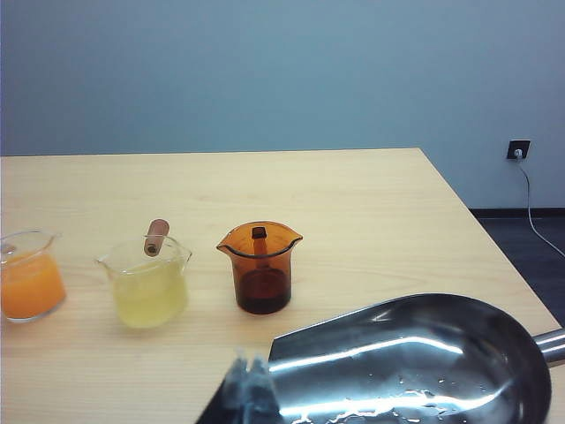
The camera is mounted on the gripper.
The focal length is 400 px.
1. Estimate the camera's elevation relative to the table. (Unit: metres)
0.235 m.
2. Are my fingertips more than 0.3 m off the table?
No.
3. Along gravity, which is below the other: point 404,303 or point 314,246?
Point 314,246.
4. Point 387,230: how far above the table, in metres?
0.000 m.
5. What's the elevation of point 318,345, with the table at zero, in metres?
0.024 m.
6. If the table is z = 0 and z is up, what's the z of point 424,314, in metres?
0.038 m.
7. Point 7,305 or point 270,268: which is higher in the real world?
Point 270,268.
